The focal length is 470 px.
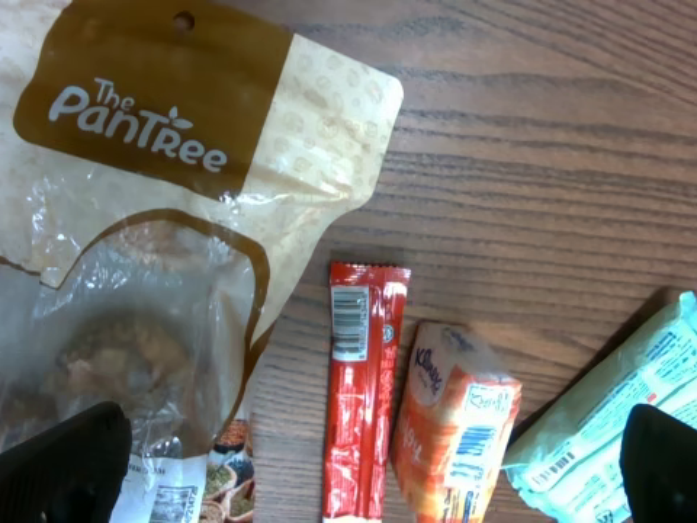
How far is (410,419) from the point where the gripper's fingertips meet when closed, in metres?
0.109

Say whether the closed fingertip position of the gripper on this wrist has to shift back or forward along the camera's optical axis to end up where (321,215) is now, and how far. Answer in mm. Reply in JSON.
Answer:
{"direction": "forward", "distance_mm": 81}

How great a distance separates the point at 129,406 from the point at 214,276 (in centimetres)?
5.4

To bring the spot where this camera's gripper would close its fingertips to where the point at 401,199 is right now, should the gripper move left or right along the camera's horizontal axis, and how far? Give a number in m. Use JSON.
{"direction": "right", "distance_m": 0.019}

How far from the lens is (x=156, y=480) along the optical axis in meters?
0.169

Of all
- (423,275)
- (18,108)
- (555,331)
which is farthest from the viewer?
(555,331)

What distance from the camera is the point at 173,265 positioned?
169mm

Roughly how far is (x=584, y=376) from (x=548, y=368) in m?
0.020

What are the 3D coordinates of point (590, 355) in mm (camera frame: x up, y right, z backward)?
(-48, 125, -237)

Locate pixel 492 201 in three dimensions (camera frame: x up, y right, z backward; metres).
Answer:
(0.027, 0.064, -0.206)

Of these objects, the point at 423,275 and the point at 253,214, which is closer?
the point at 253,214

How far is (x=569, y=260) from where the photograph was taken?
0.220m

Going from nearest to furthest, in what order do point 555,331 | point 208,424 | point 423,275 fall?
1. point 208,424
2. point 423,275
3. point 555,331

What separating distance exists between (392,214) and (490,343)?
0.081m

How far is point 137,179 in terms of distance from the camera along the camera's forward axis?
150mm

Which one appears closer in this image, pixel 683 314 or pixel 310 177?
pixel 310 177

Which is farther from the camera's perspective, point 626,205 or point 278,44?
point 626,205

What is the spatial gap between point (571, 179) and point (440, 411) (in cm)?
12.0

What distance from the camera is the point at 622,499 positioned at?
0.273 ft

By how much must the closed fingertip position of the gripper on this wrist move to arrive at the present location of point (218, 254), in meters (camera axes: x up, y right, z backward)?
(0.036, -0.048, -0.069)

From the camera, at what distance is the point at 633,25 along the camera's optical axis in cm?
19.6

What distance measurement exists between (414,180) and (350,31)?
0.063m

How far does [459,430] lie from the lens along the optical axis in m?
0.172

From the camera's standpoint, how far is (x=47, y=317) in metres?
0.170

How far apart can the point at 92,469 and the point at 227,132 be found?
0.110 m

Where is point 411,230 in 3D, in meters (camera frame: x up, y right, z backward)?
(0.013, 0.027, -0.203)

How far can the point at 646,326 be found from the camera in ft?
0.739
